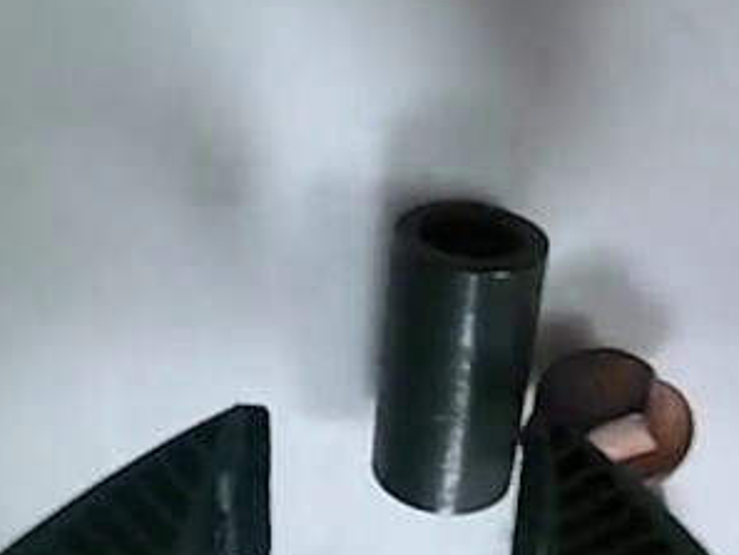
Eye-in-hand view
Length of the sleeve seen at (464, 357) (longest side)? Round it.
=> 4 cm
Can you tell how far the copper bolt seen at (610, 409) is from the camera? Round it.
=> 13 cm
